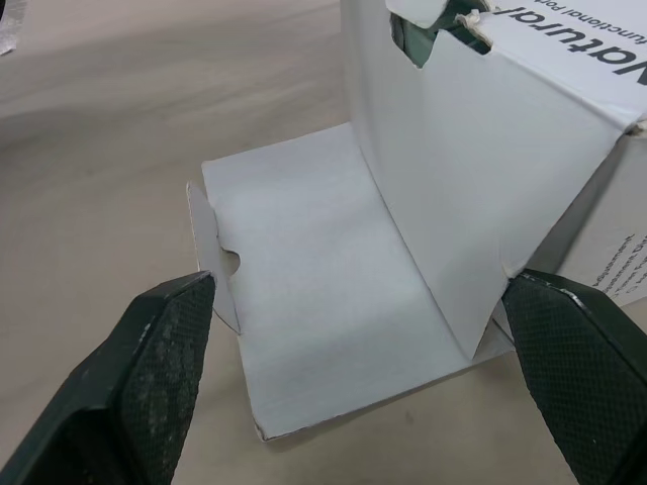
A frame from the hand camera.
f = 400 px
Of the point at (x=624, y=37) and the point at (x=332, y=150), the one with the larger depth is the point at (x=332, y=150).
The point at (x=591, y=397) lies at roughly 7 centimetres from the camera.
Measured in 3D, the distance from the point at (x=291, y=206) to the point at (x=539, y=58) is 12 centimetres.
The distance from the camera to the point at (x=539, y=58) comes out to 8 centimetres.
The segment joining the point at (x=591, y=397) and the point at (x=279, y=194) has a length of 15 centimetres.
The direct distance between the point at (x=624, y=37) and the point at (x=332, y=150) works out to 13 centimetres.
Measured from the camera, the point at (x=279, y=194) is 19 centimetres away.
